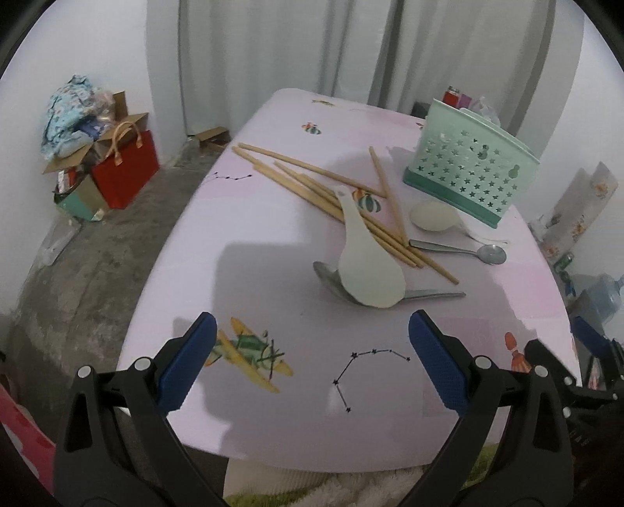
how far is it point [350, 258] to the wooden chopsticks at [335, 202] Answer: 87 millimetres.
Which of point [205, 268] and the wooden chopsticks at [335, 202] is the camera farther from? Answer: The wooden chopsticks at [335, 202].
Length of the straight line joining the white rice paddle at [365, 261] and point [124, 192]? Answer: 1151 millimetres.
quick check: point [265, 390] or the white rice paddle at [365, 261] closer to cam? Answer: Point [265, 390].
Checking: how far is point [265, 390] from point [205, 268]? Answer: 124 millimetres.
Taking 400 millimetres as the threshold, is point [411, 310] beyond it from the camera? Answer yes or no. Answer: No.
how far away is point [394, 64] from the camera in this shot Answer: 848 millimetres.
